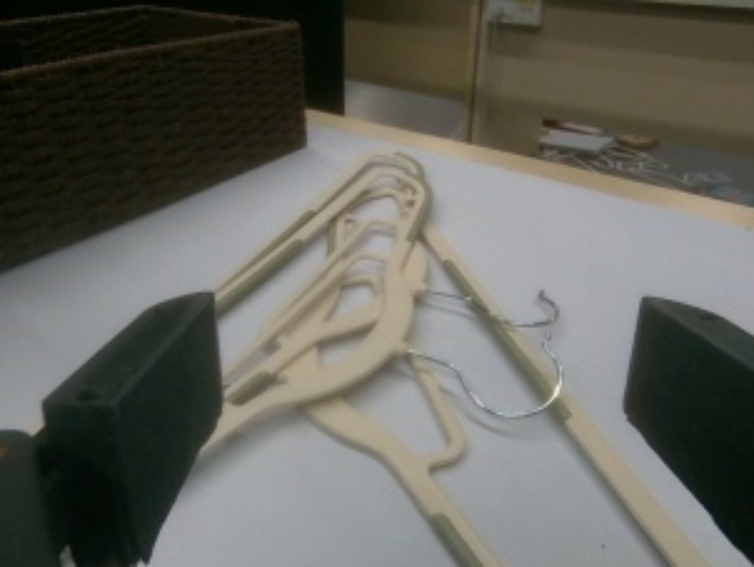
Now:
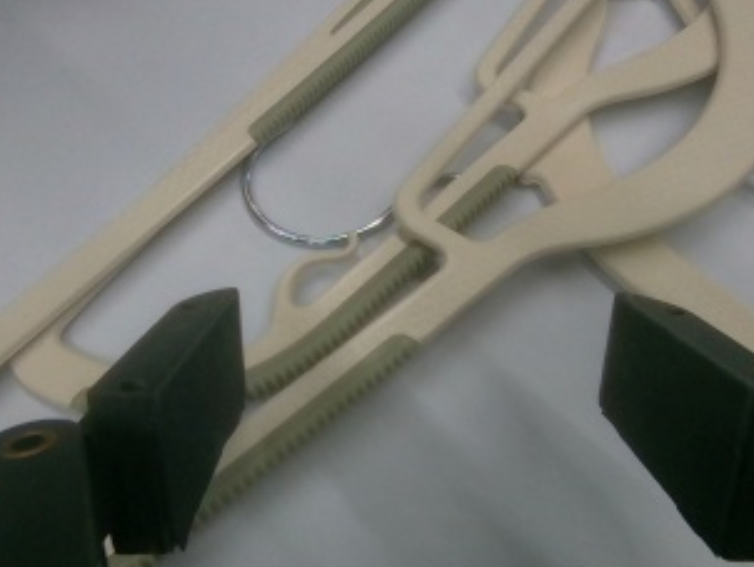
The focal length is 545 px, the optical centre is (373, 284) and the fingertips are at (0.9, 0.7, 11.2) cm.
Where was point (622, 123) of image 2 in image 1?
[336, 347]
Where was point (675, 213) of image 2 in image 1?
[343, 382]
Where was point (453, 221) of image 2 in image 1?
[231, 399]
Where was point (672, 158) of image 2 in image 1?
[347, 359]
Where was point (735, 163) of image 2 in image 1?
[374, 358]
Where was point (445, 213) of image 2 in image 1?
[227, 395]
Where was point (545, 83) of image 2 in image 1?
[298, 331]
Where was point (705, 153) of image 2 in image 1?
[365, 356]
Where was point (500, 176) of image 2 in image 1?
[261, 376]
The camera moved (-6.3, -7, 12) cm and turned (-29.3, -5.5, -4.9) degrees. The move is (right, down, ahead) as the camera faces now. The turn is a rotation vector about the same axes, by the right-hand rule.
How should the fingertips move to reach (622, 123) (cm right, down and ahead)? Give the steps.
In image 1: (336, 347)
Lens distortion: small
Corrected for the turn = (336, 347) rotated by (29.3, 5.5, 4.9) degrees = (396, 55)
Parallax in x = 396 - 622 = -226 px
Pixels from centre = 396 - 373 = 23 px
Depth = (focal length * move right - pixels from centre * move ahead) / parallax = (545 * (-6.3) - 23 * 12) / (-226) = (-3433.5 - 276) / (-226) = -3709.5 / (-226) = 16.4 cm
Right of the camera = (x - centre x) * depth / focal length = (622 - 373) * 16.4 / 545 = 7.5 cm
Down from the camera = (y - centre y) * depth / focal length = (123 - 284) * 16.4 / 545 = -4.8 cm
From the fingertips = (right, down, depth) - fingertips = (7.5, -4.8, 16.4) - (0.9, 0.7, 11.2) = (6.6, -5.5, 5.2) cm
Between the fingers? no
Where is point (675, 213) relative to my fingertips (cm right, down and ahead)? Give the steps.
In image 1: (343, 382)
Lens distortion: small
Corrected for the turn = (343, 382) rotated by (29.3, 5.5, 4.9) degrees = (400, 95)
Parallax in x = 400 - 675 = -275 px
Pixels from centre = 400 - 373 = 27 px
Depth = (focal length * move right - pixels from centre * move ahead) / parallax = (545 * (-6.3) - 27 * 12) / (-275) = (-3433.5 - 324) / (-275) = -3757.5 / (-275) = 13.7 cm
Right of the camera = (x - centre x) * depth / focal length = (675 - 373) * 13.7 / 545 = 7.6 cm
Down from the camera = (y - centre y) * depth / focal length = (213 - 284) * 13.7 / 545 = -1.8 cm
From the fingertips = (right, down, depth) - fingertips = (7.6, -1.8, 13.7) - (0.9, 0.7, 11.2) = (6.7, -2.5, 2.5) cm
Between the fingers? no
